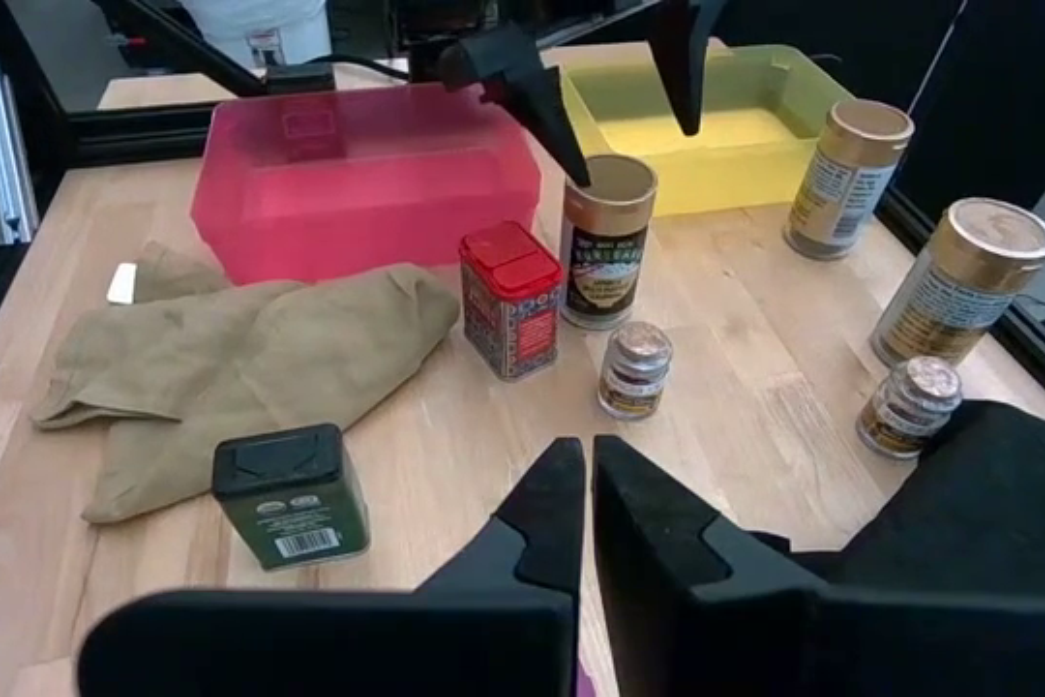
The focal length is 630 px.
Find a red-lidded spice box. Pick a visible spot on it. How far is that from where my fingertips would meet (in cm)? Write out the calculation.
Where the fingertips would meet: pixel (585, 458), depth ≈ 10.9 cm
Red-lidded spice box: pixel (509, 268), depth ≈ 38.1 cm
Ahead = object depth − fingertip depth = 38.1 − 10.9 = 27.2 cm
Right of the fingertips ≈ -2.0 cm
Down from the fingertips ≈ -6.9 cm
Total distance = √(ahead² + right² + down²) = √(27.2² + (-2.0)² + (-6.9)²) = 28.1 cm
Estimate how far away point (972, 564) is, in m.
0.300
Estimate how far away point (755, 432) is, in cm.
40.3
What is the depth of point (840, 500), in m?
0.372
